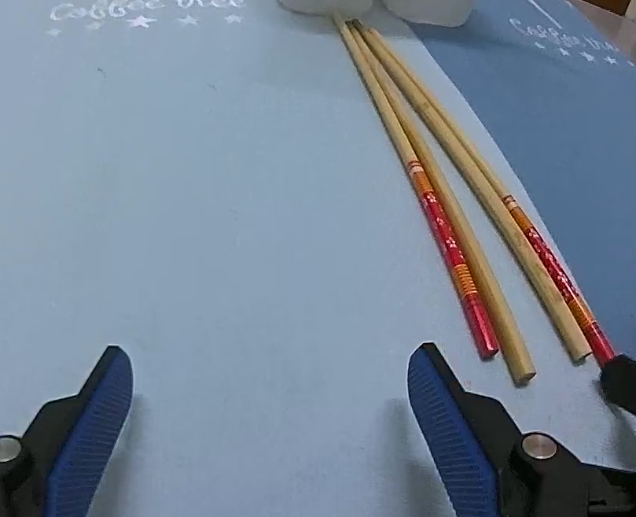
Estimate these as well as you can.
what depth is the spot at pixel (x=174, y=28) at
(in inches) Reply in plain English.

Its depth is about 9.9 inches.

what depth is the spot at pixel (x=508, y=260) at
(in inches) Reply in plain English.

Its depth is about 7.1 inches.

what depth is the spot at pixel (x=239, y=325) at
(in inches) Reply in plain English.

Its depth is about 5.8 inches.

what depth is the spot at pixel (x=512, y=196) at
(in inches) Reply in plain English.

Its depth is about 7.8 inches.

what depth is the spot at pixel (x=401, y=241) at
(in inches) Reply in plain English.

Its depth is about 7.0 inches.

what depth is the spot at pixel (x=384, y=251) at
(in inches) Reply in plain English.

Its depth is about 6.9 inches.

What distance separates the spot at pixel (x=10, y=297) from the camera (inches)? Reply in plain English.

Around 5.4 inches.

